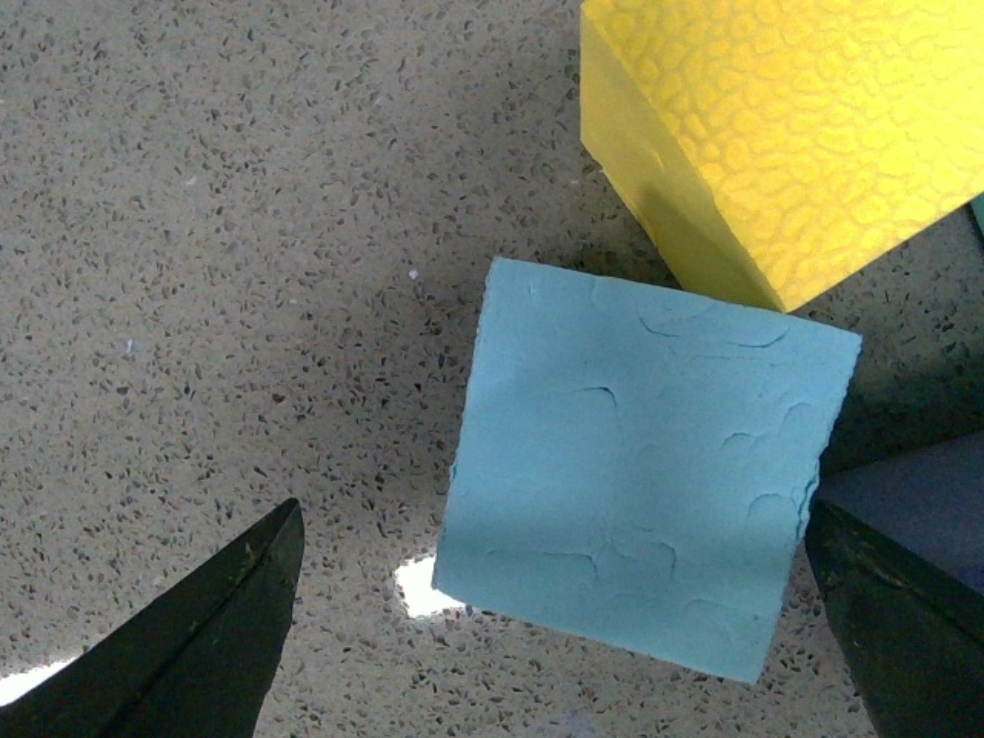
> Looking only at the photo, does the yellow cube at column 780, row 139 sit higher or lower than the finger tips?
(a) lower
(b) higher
b
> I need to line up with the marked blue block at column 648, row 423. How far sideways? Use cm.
Right 1.7 centimeters.
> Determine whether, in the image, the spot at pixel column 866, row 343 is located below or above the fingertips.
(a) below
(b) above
b
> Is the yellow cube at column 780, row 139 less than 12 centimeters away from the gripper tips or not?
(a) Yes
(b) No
a
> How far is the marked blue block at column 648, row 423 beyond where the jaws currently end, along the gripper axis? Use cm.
0.6 centimeters.
